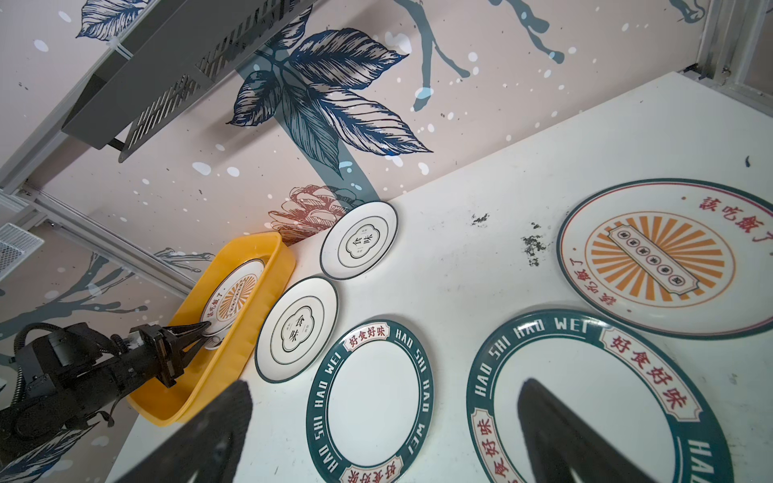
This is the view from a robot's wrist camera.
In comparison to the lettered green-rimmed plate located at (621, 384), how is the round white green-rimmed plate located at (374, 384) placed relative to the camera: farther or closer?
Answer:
farther
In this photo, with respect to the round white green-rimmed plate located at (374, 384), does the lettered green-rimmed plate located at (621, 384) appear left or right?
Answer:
right
